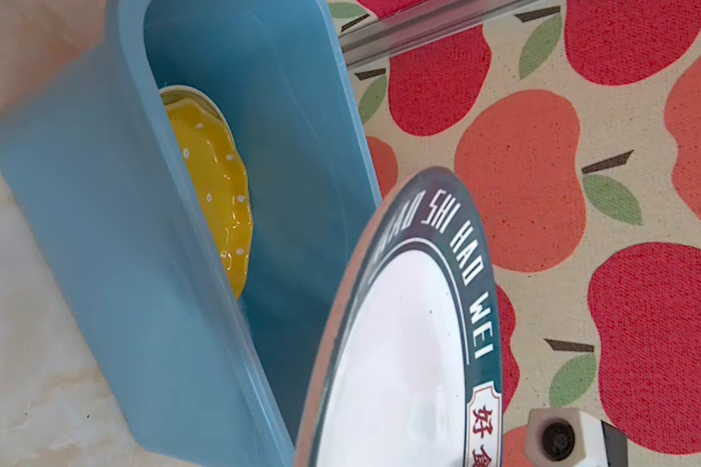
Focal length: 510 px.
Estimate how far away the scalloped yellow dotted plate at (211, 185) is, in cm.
45.4
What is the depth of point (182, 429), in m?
0.38
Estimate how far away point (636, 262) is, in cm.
50.2
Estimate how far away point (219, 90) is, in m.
0.46
